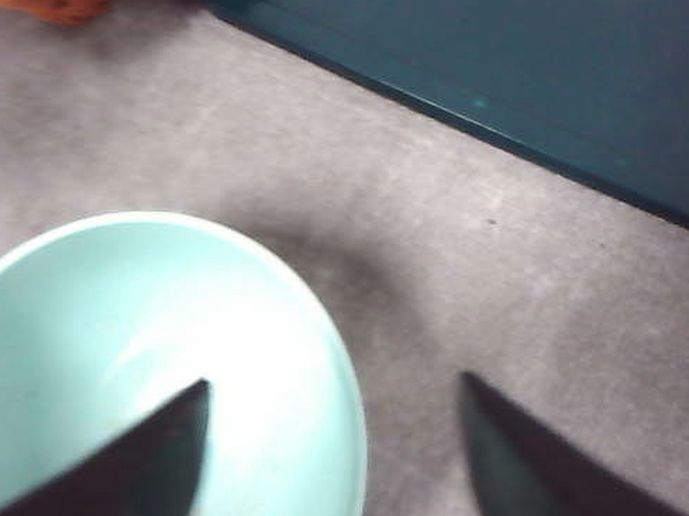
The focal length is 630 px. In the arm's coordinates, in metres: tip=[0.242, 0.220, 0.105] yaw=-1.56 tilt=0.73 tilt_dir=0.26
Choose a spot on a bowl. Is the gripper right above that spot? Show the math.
Bowl: pixel (106, 313)
Where the gripper would land: (370, 411)
Offset right in the image ~ -0.085 m
Offset up in the image ~ 0.031 m
Image right, in the arm's axes = (cos(yaw), sin(yaw)) = (cos(-1.56), sin(-1.56)) = (0.011, -1.000)
Image up, in the arm's axes = (-sin(yaw), cos(yaw)) = (1.000, 0.011)
Move = offset right * image right + offset up * image up = -0.085 * (0.011, -1.000) + 0.031 * (1.000, 0.011) = (0.030, 0.085) m
Target = tip + move = (0.242, 0.220) + (0.030, 0.085) = (0.272, 0.305) m
Length of the move = sqrt(0.030**2 + 0.085**2) = 0.090 m
Lined up (within 0.02 m)? 0.090 >= 0.02, so no
